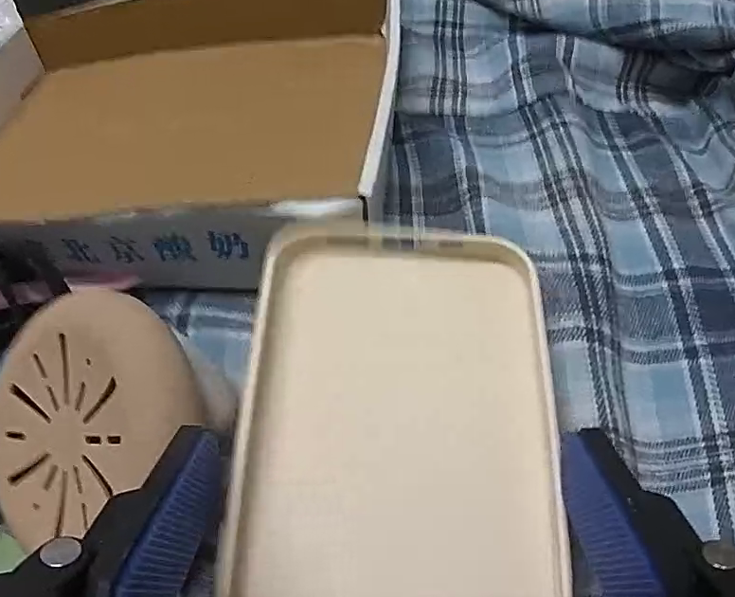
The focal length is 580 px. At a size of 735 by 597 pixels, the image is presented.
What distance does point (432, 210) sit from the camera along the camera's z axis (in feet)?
0.692

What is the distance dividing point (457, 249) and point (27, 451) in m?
0.132

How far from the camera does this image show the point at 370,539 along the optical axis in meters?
0.119

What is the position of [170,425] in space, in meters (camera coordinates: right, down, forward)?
(-0.044, 0.029, 0.123)

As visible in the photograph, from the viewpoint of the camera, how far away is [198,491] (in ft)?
0.342

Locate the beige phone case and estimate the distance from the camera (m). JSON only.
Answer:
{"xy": [398, 504], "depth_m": 0.123}

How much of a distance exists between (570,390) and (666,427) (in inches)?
1.21

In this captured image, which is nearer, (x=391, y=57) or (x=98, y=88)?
(x=391, y=57)

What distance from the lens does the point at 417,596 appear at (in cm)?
11.1

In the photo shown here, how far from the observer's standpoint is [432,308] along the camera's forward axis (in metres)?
0.151

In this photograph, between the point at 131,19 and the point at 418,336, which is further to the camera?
the point at 131,19

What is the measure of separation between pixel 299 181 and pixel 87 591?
7.00 inches

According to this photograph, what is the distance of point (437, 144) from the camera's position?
9.20 inches

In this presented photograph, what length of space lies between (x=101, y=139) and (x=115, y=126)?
0.011 metres

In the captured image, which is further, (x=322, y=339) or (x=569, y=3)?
(x=569, y=3)

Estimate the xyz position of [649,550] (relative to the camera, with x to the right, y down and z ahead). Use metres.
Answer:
(0.042, 0.038, 0.074)

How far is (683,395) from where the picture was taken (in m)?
0.152

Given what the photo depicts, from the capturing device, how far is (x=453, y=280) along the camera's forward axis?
0.156m

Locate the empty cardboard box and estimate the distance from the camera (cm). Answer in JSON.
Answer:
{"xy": [123, 229], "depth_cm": 16.9}
